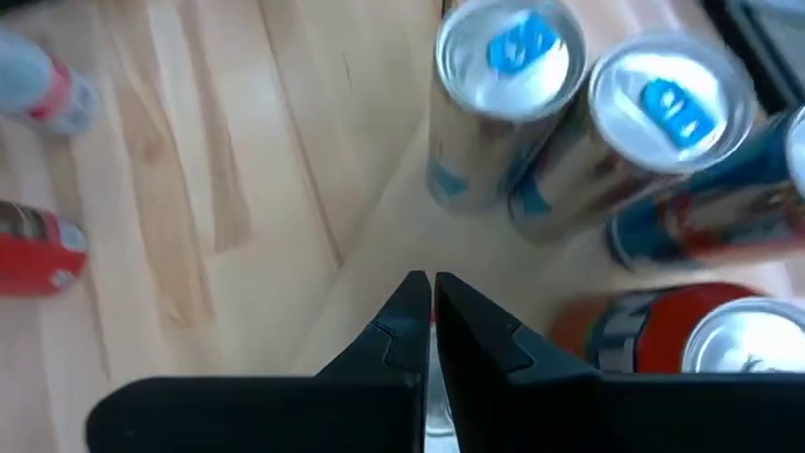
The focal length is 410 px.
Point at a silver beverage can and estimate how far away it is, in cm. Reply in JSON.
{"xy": [510, 54], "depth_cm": 14.1}
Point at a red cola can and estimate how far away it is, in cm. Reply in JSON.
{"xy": [706, 327], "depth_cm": 13.3}
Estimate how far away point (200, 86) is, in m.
0.348
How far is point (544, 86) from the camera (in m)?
0.139
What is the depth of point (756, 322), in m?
0.130
